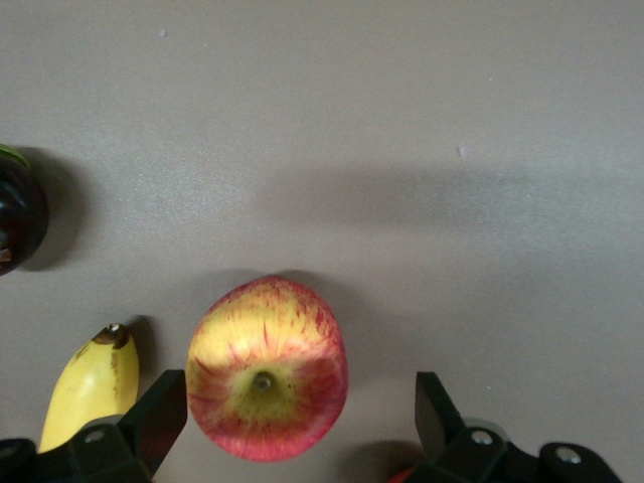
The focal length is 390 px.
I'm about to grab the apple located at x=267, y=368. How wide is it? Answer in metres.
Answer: 0.065
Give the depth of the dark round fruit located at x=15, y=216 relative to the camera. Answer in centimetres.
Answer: 16.6
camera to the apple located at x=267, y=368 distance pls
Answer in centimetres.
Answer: 15.2
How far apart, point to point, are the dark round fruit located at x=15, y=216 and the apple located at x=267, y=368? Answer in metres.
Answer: 0.127
